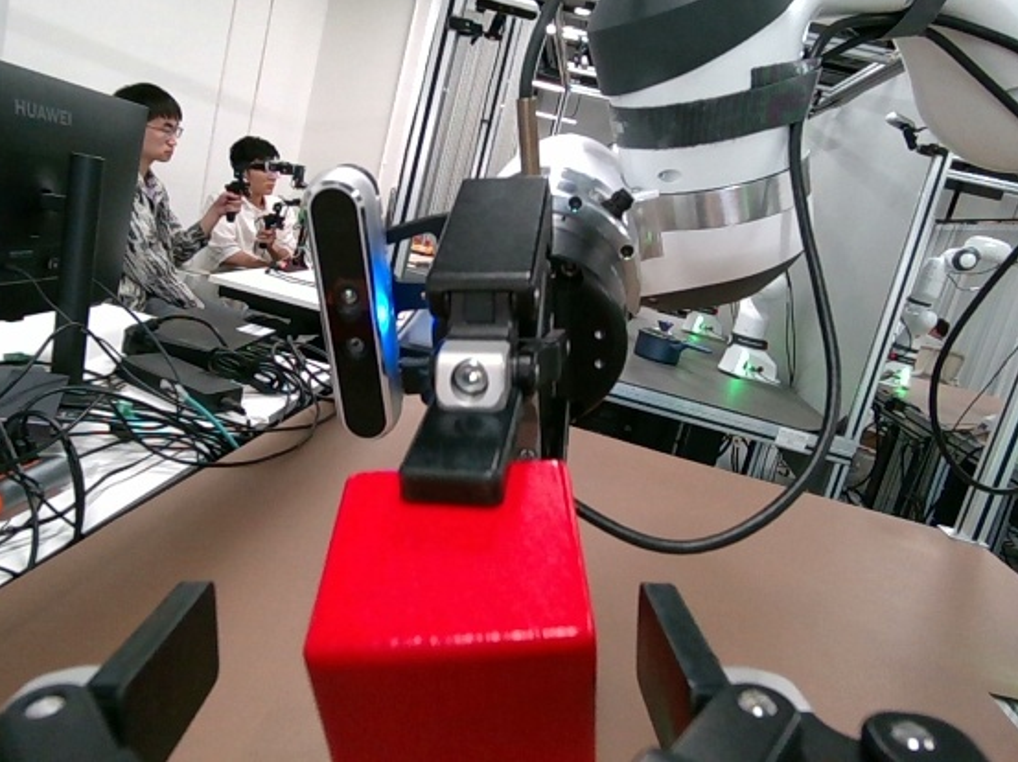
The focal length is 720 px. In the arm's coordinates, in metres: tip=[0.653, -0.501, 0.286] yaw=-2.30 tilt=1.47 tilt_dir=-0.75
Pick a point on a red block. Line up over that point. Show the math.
Red block: pixel (451, 641)
Where the gripper would land: (430, 597)
Gap right in the picture ≈ 0.006 m
Gap up in the picture ≈ -0.011 m
Picture right, in the arm's axes = (cos(yaw), sin(yaw)) = (cos(-2.30), sin(-2.30)) = (-0.666, -0.746)
Picture up, in the arm's axes = (-sin(yaw), cos(yaw)) = (0.746, -0.666)
Move = gap right × picture right + gap up × picture up = 0.006 × (-0.666, -0.746) + (-0.011) × (0.746, -0.666) = (-0.012, 0.003) m
New position = tip + move = (0.653, -0.501) + (-0.012, 0.003) = (0.641, -0.498) m
Length of the move = √((-0.012)² + 0.003²) = 0.012 m
Lined up already (within 0.02 m)? 0.012 < 0.02, so yes
